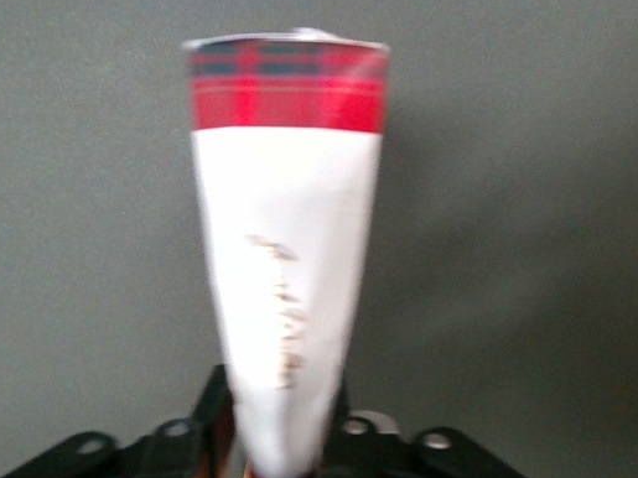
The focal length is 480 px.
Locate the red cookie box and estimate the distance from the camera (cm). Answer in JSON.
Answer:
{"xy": [285, 239], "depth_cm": 9.6}

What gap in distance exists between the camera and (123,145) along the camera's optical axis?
0.653 feet

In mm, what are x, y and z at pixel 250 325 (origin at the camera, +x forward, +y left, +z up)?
(101, 14, -18)

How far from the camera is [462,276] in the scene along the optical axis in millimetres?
207

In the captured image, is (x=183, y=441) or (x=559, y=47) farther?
(x=559, y=47)

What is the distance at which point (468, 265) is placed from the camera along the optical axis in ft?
0.677

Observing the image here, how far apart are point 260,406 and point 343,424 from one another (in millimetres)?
23

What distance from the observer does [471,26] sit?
19.0 centimetres

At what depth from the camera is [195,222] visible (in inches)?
8.05

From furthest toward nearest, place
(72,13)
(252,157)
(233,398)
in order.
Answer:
(72,13) > (233,398) > (252,157)

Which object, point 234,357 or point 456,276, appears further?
point 456,276

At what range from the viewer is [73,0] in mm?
189

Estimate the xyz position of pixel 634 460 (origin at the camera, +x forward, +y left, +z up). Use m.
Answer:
(0.220, -0.142, -0.100)

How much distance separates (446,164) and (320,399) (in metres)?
0.124

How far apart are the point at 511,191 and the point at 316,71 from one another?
138mm

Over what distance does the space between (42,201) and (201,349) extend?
9.4 centimetres

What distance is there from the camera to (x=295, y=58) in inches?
3.48

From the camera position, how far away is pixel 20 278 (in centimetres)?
21.0
